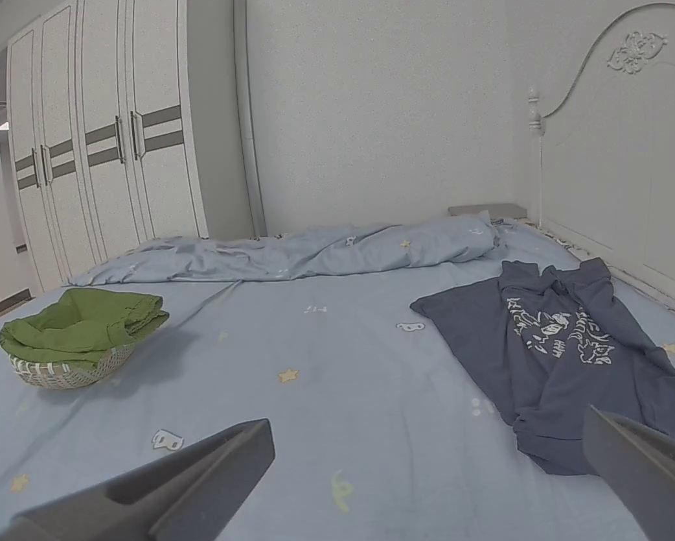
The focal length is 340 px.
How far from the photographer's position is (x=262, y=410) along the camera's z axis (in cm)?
44.7

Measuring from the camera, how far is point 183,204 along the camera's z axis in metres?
1.630

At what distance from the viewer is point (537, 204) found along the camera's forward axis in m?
1.212

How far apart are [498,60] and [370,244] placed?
4.786 ft

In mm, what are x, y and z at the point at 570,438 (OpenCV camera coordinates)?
(223, 173, 262)

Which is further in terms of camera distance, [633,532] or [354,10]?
[354,10]

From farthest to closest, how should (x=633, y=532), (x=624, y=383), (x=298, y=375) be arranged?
(x=298, y=375) → (x=624, y=383) → (x=633, y=532)

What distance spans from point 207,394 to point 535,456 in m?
0.450

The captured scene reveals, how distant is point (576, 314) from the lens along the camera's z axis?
1.635 feet

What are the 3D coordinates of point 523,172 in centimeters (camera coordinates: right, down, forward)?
(96.2, -52.2, 153.6)

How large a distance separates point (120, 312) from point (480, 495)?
637 mm

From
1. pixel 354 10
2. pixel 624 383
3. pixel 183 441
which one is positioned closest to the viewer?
pixel 624 383

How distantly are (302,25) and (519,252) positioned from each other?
1764 millimetres

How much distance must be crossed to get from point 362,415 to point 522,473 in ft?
0.668

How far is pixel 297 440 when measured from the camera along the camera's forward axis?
1.264 ft

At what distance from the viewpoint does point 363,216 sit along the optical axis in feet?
6.447

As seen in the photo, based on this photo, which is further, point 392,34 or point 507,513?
point 392,34

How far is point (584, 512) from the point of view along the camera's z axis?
0.204 meters

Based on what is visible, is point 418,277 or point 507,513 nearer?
point 507,513

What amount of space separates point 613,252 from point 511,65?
4.464ft

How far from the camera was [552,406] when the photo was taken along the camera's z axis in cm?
31.0

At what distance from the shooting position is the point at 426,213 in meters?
1.882

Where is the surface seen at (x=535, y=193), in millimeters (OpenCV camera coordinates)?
(812, -323, 1212)
